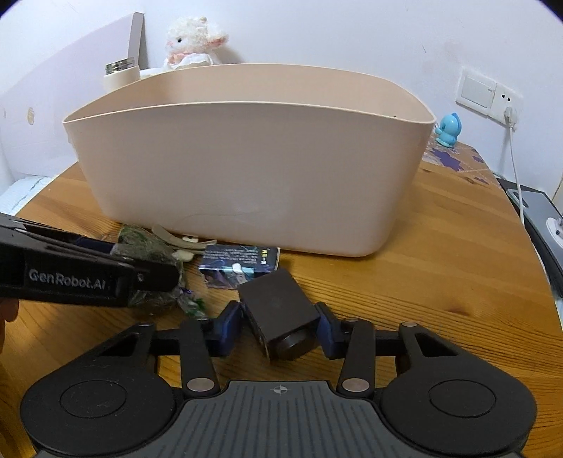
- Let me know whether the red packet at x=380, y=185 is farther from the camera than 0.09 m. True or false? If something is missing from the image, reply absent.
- absent
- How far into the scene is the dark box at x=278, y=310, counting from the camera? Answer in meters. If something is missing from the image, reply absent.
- About 0.124 m
